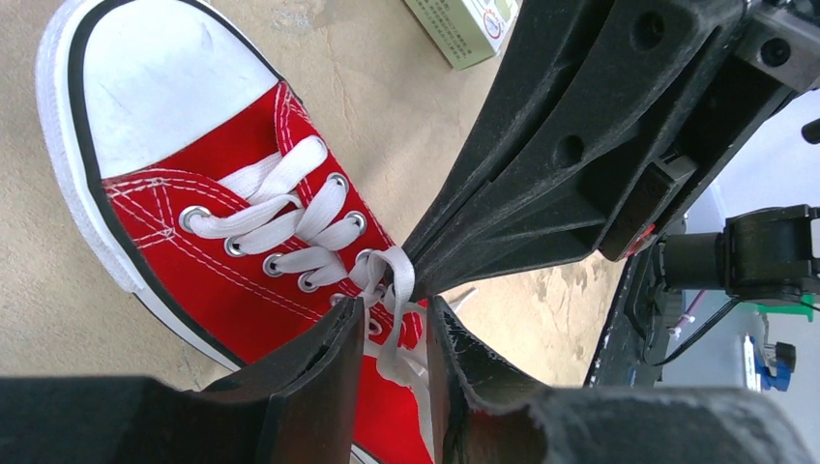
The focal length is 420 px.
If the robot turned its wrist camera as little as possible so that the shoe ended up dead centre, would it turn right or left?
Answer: left
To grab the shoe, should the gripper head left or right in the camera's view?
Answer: left
